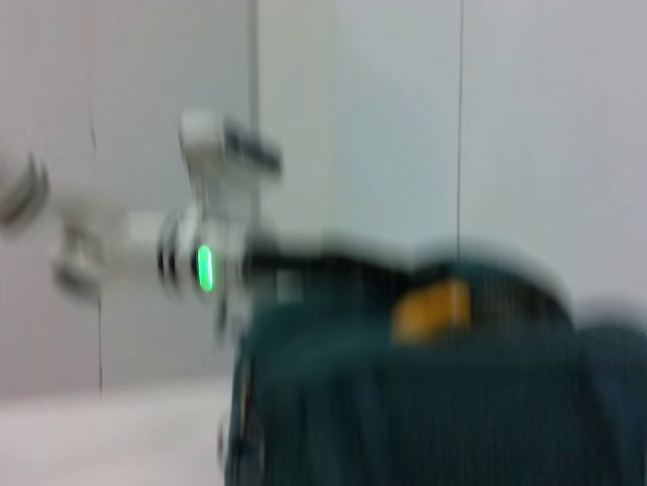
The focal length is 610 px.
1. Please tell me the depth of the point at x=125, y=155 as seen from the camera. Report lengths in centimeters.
140 cm
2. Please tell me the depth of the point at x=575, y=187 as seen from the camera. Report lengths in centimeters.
62 cm
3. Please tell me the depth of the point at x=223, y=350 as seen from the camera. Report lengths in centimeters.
151 cm
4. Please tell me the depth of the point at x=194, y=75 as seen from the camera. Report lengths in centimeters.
142 cm
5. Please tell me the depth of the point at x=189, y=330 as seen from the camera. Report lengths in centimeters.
148 cm
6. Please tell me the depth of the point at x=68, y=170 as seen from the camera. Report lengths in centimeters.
137 cm
